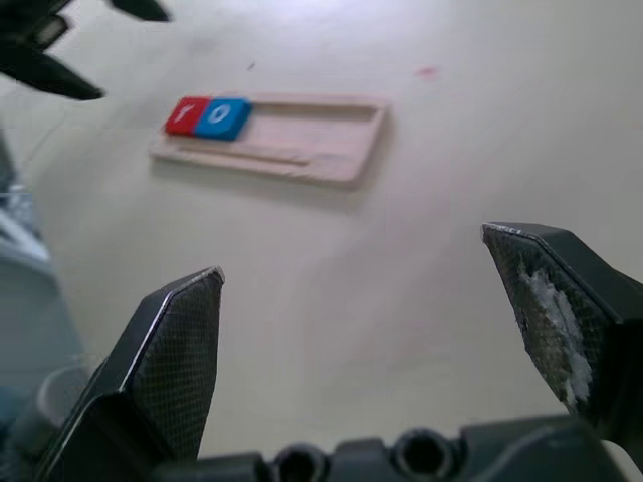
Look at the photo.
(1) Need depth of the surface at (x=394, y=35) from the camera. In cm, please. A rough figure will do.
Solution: About 26 cm.
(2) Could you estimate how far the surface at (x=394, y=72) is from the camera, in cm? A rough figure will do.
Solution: About 24 cm.
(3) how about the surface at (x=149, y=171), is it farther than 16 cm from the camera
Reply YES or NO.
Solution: YES.
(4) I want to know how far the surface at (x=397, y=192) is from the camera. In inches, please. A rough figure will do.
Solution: About 8 in.
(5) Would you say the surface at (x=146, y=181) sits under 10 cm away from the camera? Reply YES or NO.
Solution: NO.
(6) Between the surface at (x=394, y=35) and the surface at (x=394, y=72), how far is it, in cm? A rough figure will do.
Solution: About 3 cm.
